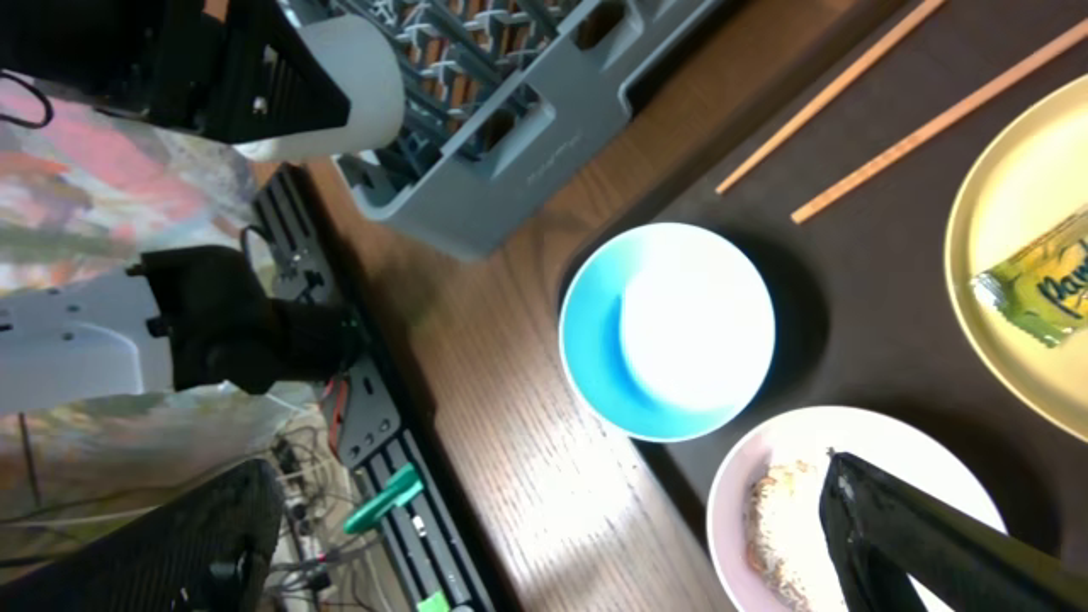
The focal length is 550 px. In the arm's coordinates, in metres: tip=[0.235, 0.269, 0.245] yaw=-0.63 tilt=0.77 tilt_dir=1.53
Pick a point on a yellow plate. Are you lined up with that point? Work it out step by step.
Yellow plate: at (1025, 186)
Where the gripper would land if lowered vertically: (739, 441)
Offset right in the image: about 0.136 m
Offset up in the image: about 0.124 m
Image right, in the arm's axes = (cos(yaw), sin(yaw)) = (cos(-0.63), sin(-0.63)) = (0.808, -0.589)
Image up, in the arm's axes = (-sin(yaw), cos(yaw)) = (0.589, 0.808)
Move = offset right * image right + offset up * image up = 0.136 * (0.808, -0.589) + 0.124 * (0.589, 0.808) = (0.183, 0.020) m
Target = tip + move = (0.235, 0.269) + (0.183, 0.020) = (0.418, 0.289) m
Length of the move = sqrt(0.183^2 + 0.020^2) = 0.184 m
Lined up (within 0.02 m)? 0.184 >= 0.02, so no
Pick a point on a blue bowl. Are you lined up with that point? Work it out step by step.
Blue bowl: at (667, 317)
Where the gripper would land if lowered vertically: (739, 441)
Offset right in the image: about -0.044 m
Offset up in the image: about 0.072 m
Image right, in the arm's axes = (cos(yaw), sin(yaw)) = (cos(-0.63), sin(-0.63)) = (0.808, -0.589)
Image up, in the arm's axes = (-sin(yaw), cos(yaw)) = (0.589, 0.808)
Move = offset right * image right + offset up * image up = -0.044 * (0.808, -0.589) + 0.072 * (0.589, 0.808) = (0.007, 0.084) m
Target = tip + move = (0.235, 0.269) + (0.007, 0.084) = (0.242, 0.353) m
Length of the move = sqrt(0.007^2 + 0.084^2) = 0.084 m
Lined up (within 0.02 m)? 0.084 >= 0.02, so no
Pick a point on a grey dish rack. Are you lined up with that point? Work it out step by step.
Grey dish rack: at (500, 160)
Where the gripper would land if lowered vertically: (739, 441)
Offset right in the image: about -0.134 m
Offset up in the image: about 0.172 m
Image right, in the arm's axes = (cos(yaw), sin(yaw)) = (cos(-0.63), sin(-0.63)) = (0.808, -0.589)
Image up, in the arm's axes = (-sin(yaw), cos(yaw)) = (0.589, 0.808)
Move = offset right * image right + offset up * image up = -0.134 * (0.808, -0.589) + 0.172 * (0.589, 0.808) = (-0.007, 0.218) m
Target = tip + move = (0.235, 0.269) + (-0.007, 0.218) = (0.228, 0.487) m
Length of the move = sqrt((-0.007)^2 + 0.218^2) = 0.218 m
Lined up (within 0.02 m)? 0.218 >= 0.02, so no
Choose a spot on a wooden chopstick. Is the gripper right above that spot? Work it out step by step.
Wooden chopstick: at (1059, 45)
Where the gripper would land if lowered vertically: (739, 441)
Offset right in the image: about 0.156 m
Offset up in the image: about 0.193 m
Image right, in the arm's axes = (cos(yaw), sin(yaw)) = (cos(-0.63), sin(-0.63)) = (0.808, -0.589)
Image up, in the arm's axes = (-sin(yaw), cos(yaw)) = (0.589, 0.808)
Move = offset right * image right + offset up * image up = 0.156 * (0.808, -0.589) + 0.193 * (0.589, 0.808) = (0.240, 0.064) m
Target = tip + move = (0.235, 0.269) + (0.240, 0.064) = (0.475, 0.333) m
Length of the move = sqrt(0.240^2 + 0.064^2) = 0.248 m
Lined up (within 0.02 m)? 0.248 >= 0.02, so no
